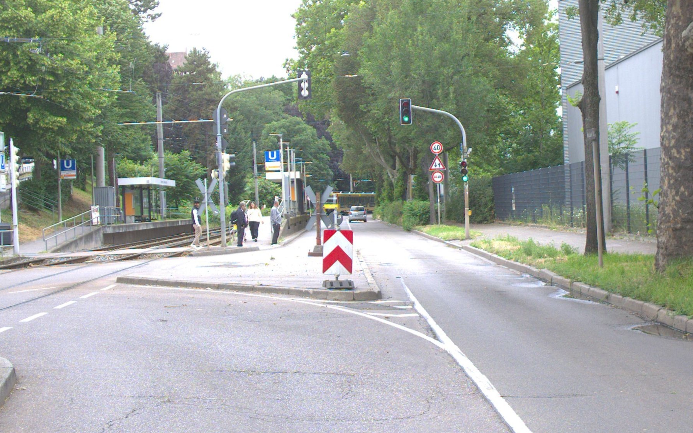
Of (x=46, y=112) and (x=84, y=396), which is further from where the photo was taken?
(x=46, y=112)

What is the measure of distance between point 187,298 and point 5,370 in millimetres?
10312

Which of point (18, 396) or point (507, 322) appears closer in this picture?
point (18, 396)

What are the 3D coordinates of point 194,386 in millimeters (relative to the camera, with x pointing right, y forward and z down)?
(-1265, 11049, 1412)

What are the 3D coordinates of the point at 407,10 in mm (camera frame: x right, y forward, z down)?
(3098, 66999, -10344)

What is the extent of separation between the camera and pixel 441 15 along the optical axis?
2645 inches

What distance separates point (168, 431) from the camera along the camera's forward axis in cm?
875

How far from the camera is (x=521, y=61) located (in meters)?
74.3

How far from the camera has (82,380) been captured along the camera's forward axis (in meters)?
11.4

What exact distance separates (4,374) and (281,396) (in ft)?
7.64

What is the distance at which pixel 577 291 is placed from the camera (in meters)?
24.7

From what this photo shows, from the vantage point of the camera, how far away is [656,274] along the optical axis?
21802mm

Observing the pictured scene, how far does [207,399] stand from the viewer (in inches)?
408

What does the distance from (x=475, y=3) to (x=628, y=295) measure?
162 ft

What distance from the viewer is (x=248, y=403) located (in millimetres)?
10097

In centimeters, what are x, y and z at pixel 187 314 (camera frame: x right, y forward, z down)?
(-221, 1838, 136)

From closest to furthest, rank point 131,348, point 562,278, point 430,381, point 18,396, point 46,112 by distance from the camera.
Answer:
point 18,396 < point 430,381 < point 131,348 < point 562,278 < point 46,112

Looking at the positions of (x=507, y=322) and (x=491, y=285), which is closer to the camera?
(x=507, y=322)

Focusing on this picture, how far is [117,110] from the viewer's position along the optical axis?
224 ft

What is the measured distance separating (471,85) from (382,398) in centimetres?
5778

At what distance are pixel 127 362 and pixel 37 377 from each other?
4.64 ft

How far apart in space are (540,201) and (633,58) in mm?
8912

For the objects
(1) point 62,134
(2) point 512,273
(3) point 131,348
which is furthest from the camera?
(1) point 62,134
